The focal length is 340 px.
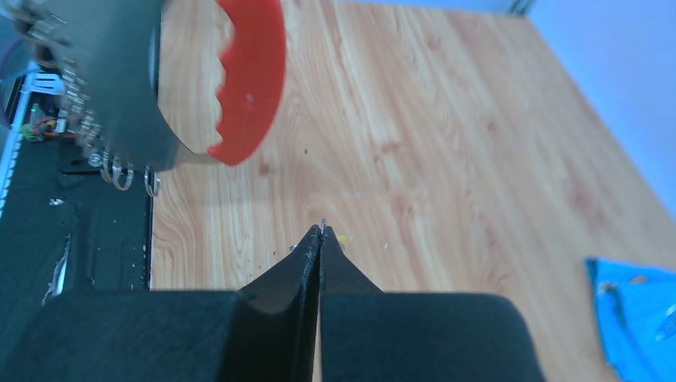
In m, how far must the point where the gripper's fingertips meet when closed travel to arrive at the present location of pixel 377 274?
0.228

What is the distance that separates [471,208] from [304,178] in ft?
0.701

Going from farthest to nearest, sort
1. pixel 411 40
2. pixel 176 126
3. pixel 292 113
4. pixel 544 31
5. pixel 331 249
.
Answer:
pixel 544 31, pixel 411 40, pixel 292 113, pixel 176 126, pixel 331 249

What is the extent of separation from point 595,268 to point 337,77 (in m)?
0.415

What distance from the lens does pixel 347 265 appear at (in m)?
0.098

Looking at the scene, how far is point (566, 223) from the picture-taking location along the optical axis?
0.455 meters

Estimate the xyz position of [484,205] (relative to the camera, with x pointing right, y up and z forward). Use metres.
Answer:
(0.192, -0.021, 0.439)

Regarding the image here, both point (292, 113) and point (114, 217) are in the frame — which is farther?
point (292, 113)

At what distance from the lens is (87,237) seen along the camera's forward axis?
312 millimetres

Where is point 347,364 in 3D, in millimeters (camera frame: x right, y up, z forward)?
(1, -15, 29)

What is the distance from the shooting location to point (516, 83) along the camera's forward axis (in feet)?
1.936

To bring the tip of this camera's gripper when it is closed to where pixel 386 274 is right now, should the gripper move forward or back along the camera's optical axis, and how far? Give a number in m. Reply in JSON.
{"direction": "forward", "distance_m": 0.213}

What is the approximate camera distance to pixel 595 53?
2.037 ft

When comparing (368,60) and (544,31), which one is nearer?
(368,60)

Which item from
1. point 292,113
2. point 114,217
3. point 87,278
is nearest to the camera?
point 87,278

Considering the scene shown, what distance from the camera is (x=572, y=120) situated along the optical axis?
57.5cm

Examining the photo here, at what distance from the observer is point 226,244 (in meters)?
0.340

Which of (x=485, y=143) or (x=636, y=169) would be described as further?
(x=636, y=169)

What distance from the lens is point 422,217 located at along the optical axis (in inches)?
16.07

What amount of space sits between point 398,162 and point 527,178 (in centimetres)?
19.5

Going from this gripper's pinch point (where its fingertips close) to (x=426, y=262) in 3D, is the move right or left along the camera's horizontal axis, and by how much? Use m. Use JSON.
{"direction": "right", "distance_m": 0.108}

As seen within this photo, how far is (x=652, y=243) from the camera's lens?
0.473m

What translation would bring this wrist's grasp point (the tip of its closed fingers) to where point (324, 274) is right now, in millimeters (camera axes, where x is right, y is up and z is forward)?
(3, -3, -59)

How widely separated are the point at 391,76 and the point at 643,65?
0.417m

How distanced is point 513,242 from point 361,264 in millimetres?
202

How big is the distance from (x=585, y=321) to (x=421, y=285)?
201mm

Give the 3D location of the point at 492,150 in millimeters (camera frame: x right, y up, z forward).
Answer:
(227, 56, 493)
